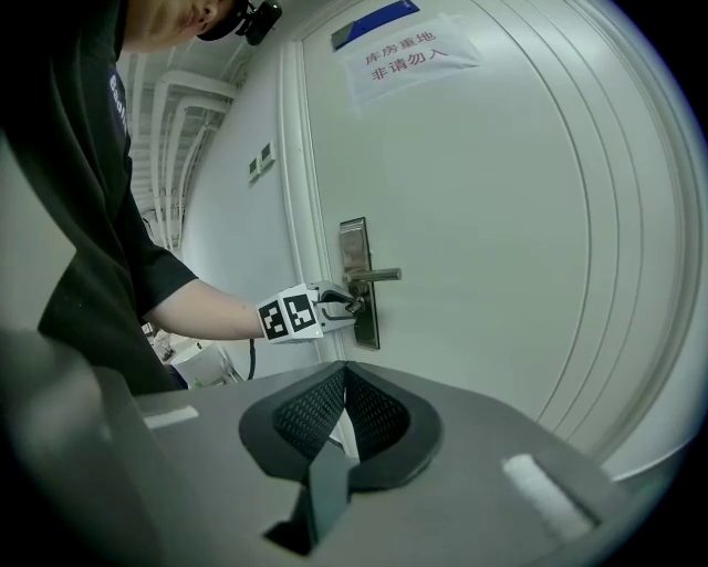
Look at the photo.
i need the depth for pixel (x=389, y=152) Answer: It's about 29.8 cm away.
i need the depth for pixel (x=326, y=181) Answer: It's about 40.0 cm away.
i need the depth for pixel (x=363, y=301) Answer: It's about 41.0 cm away.
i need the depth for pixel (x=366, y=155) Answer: It's about 32.6 cm away.
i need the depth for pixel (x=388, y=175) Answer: It's about 31.4 cm away.
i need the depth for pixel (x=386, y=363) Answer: It's about 42.8 cm away.
